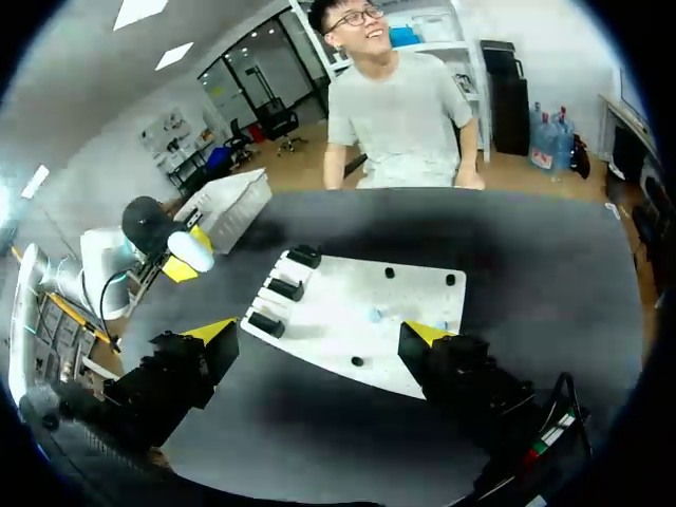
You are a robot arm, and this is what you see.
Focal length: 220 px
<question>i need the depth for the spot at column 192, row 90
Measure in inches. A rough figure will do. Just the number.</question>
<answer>125</answer>
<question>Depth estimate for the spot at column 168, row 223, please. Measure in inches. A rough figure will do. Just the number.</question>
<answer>10</answer>
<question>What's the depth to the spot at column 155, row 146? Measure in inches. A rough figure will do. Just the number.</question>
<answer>117</answer>
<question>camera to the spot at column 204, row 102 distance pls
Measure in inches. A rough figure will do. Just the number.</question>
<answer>137</answer>
